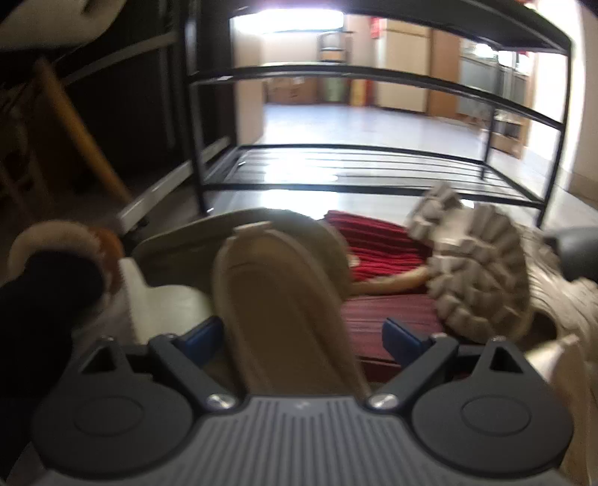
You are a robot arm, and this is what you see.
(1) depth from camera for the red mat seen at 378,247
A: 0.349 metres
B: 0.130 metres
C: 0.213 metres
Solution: A
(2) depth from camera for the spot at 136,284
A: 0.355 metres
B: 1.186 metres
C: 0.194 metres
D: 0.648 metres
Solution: C
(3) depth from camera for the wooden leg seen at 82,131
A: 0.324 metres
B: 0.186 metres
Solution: A
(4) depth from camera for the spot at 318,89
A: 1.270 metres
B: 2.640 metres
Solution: B
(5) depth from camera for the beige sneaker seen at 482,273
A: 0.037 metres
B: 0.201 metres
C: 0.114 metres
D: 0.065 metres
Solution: B
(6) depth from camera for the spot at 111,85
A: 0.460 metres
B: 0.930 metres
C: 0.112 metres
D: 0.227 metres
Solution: A
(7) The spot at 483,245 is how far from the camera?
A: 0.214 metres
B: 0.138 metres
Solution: A
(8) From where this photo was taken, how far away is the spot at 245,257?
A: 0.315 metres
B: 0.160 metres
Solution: B
